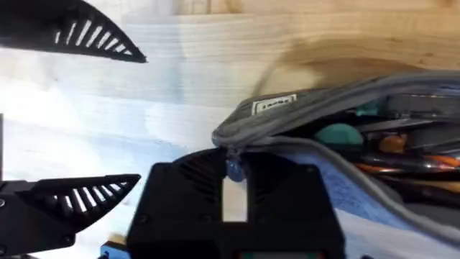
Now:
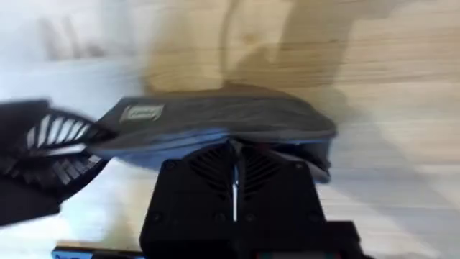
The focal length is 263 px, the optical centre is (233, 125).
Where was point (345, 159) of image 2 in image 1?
out of view
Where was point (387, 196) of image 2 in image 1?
out of view
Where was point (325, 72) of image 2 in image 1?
out of view
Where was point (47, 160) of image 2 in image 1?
moved
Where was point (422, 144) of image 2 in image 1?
out of view
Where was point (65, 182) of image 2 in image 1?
moved
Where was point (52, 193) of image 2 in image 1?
moved
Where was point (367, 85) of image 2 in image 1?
out of view
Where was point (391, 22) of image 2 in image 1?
out of view
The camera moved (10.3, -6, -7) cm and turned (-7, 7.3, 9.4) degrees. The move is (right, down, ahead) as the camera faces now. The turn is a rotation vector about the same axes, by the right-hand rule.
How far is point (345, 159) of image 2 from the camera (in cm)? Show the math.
Same point in image 1: out of view, so can't triangulate
Depth ≈ 29.2 cm
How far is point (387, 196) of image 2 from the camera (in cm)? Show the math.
Same point in image 1: out of view, so can't triangulate
Depth ≈ 30.1 cm
